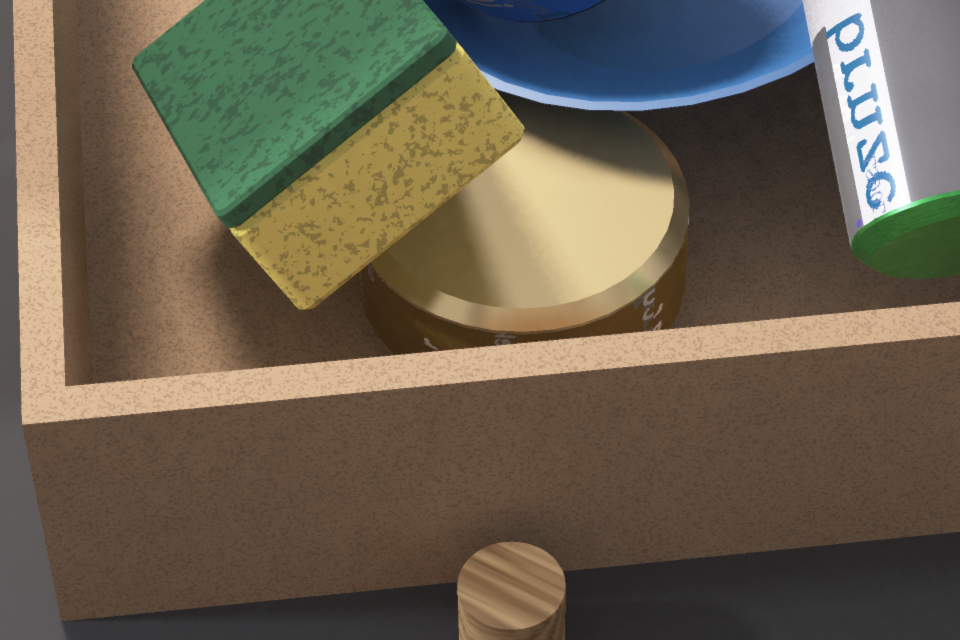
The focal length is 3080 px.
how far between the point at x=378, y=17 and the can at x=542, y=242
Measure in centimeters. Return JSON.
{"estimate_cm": 7.3}
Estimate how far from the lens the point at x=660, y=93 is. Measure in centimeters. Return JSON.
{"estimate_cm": 78.5}
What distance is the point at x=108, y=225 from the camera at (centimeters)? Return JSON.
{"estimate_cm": 81.7}
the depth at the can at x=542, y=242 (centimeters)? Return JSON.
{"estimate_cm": 76.4}
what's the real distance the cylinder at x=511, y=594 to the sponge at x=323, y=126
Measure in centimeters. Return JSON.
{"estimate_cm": 11.6}
